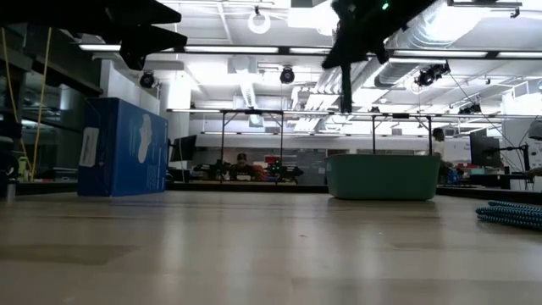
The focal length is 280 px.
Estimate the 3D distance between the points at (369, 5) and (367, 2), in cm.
0.7
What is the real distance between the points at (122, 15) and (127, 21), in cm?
1.1
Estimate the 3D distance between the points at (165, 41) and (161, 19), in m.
0.054
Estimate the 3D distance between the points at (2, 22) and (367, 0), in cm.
49.4
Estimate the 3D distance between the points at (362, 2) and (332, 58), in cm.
9.5
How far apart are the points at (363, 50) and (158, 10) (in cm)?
33.4
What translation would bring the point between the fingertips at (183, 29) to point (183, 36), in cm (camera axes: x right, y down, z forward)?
-0.6, 0.2, 2.0
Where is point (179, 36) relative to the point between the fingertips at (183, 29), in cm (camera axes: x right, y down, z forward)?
-1.1, 0.1, 2.0
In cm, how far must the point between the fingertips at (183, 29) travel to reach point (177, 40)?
2.4
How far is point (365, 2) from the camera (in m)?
0.436
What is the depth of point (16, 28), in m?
0.351
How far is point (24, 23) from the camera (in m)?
0.362
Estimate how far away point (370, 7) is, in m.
0.440
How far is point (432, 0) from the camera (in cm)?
40.0
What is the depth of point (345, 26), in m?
0.389
